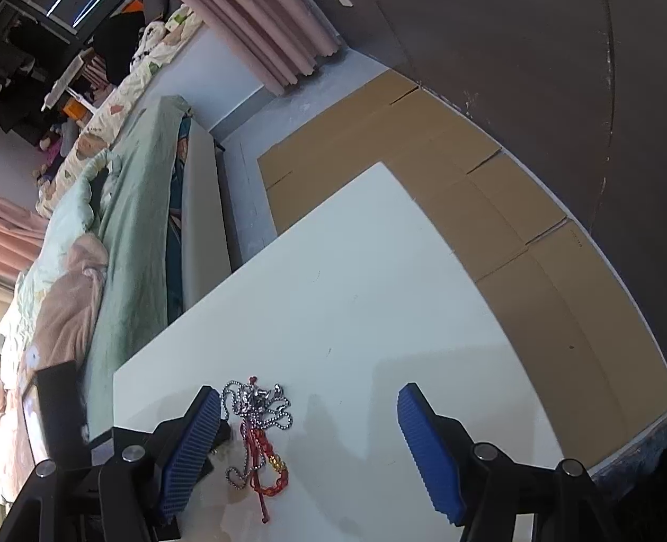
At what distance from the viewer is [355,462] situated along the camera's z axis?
177mm

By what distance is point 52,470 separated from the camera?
5.1 centimetres

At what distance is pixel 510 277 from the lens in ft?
1.969

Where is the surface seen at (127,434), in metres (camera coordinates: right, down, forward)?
(-0.198, 0.155, 0.239)

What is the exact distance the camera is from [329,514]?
167mm

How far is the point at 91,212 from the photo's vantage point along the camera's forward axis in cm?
73.2

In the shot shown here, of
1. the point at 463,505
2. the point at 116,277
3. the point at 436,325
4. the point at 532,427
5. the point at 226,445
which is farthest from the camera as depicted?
the point at 116,277

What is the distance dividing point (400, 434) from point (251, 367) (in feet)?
0.450

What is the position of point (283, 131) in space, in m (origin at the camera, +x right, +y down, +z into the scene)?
(-0.207, -0.620, 1.331)

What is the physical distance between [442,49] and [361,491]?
2.967 feet

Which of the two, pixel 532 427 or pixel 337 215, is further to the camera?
pixel 337 215

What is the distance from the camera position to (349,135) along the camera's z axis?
1078 millimetres

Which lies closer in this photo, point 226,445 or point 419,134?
point 226,445

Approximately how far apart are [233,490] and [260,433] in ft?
0.196

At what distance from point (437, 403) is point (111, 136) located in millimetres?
1893

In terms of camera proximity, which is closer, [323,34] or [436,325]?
[436,325]

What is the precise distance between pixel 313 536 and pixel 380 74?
1.431 m

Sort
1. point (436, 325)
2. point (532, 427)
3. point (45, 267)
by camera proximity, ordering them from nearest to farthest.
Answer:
point (532, 427)
point (436, 325)
point (45, 267)

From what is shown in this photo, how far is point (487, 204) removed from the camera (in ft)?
2.291

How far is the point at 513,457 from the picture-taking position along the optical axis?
0.131 meters

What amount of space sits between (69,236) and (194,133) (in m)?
0.800

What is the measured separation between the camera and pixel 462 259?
67.6cm

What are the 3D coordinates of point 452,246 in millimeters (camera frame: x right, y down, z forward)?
(270, -59, 703)
